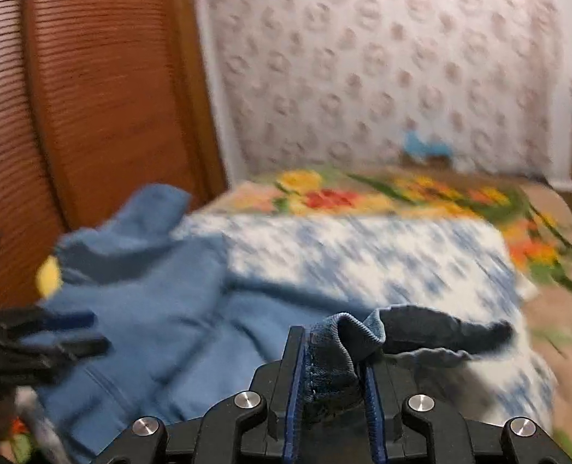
(1) Give the depth of the pants @ [334, 352] relative to the camera.
Solution: 10.1 cm.
(2) What's the depth of pixel [176, 180] in this frame?
Solution: 140.6 cm.
(3) Which is farther from the spot the photo was taken from, pixel [389, 208] or pixel [449, 64]?
Solution: Pixel [449, 64].
